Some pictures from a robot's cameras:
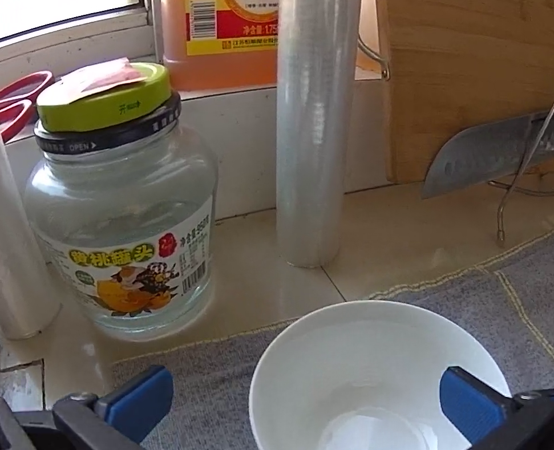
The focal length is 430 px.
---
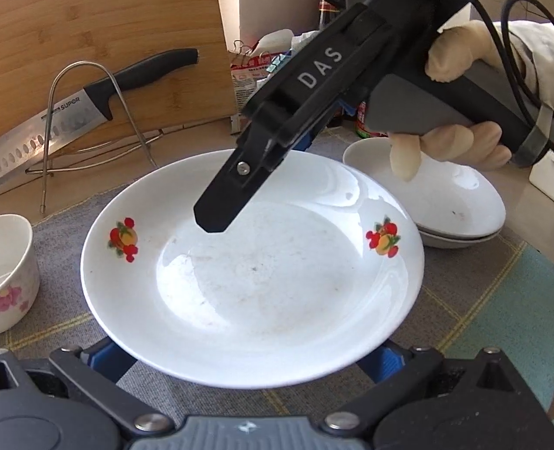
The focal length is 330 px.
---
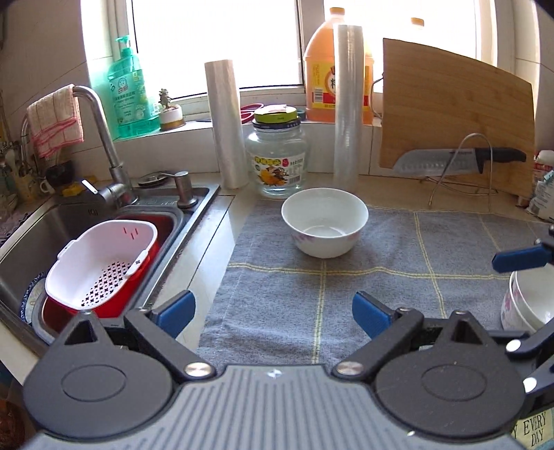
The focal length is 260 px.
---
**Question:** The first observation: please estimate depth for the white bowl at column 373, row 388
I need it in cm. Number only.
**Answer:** 20.2

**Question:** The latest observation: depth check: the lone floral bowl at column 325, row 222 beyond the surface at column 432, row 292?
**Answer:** yes

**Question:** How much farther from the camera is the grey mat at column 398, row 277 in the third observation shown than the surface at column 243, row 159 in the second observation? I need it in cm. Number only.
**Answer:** 15.8

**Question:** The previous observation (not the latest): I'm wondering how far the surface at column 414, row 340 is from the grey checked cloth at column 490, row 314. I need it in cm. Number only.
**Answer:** 8.4

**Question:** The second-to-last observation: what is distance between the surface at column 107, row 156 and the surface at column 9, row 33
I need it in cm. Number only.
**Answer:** 22.8

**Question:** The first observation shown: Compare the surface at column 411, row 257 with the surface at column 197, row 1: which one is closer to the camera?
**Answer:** surface at column 197, row 1

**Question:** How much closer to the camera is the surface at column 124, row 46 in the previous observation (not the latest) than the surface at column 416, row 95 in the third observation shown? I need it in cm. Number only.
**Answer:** 5.7

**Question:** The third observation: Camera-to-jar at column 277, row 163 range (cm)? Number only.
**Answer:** 40.9

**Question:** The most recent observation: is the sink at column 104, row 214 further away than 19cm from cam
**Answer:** yes

